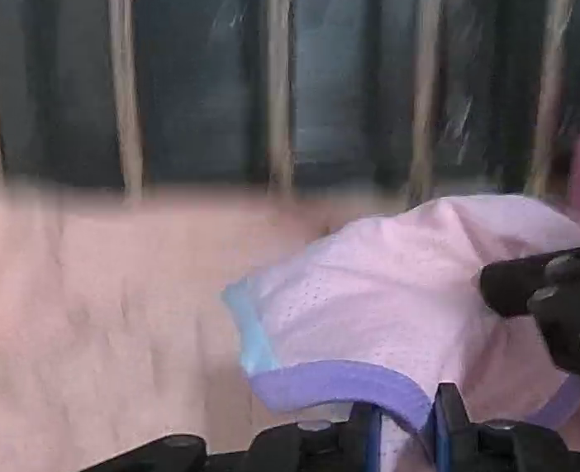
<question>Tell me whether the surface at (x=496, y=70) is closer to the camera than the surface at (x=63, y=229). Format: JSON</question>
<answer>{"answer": false}</answer>
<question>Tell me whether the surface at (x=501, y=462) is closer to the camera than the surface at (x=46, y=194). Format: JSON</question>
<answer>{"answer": true}</answer>
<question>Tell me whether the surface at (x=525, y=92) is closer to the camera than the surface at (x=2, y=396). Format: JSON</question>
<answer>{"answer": false}</answer>
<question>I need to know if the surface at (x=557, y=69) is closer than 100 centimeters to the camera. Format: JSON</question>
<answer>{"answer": true}</answer>
